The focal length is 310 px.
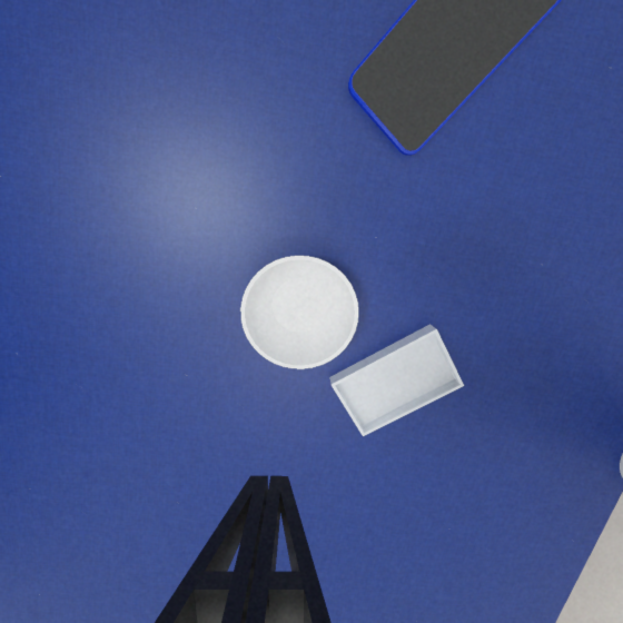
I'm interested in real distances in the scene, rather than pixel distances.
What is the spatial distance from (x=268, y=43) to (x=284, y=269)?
0.169 meters

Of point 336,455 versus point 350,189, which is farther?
point 336,455

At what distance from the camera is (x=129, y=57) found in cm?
23.6

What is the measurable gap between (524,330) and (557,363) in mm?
54

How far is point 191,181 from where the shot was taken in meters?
0.260

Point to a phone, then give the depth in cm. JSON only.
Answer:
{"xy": [438, 62], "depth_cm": 23.6}

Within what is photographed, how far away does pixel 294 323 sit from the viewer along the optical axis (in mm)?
292

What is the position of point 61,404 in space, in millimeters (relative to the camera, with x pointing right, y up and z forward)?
(-247, -92, 311)

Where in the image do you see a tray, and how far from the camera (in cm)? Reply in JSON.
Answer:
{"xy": [396, 379], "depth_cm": 31.2}

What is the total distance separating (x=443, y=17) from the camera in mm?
229

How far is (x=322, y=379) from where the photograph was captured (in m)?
0.313

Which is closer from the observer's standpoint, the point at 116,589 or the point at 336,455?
the point at 336,455

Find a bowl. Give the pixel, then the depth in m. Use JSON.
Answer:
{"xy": [299, 312], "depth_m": 0.289}

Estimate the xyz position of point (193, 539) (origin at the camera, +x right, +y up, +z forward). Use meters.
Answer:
(-0.136, -0.262, 0.361)

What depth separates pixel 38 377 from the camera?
0.302 m

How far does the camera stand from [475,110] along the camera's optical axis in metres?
0.253

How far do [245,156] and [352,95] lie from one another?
0.096 m

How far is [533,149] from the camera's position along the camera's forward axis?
262 mm

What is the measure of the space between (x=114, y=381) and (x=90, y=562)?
0.241m
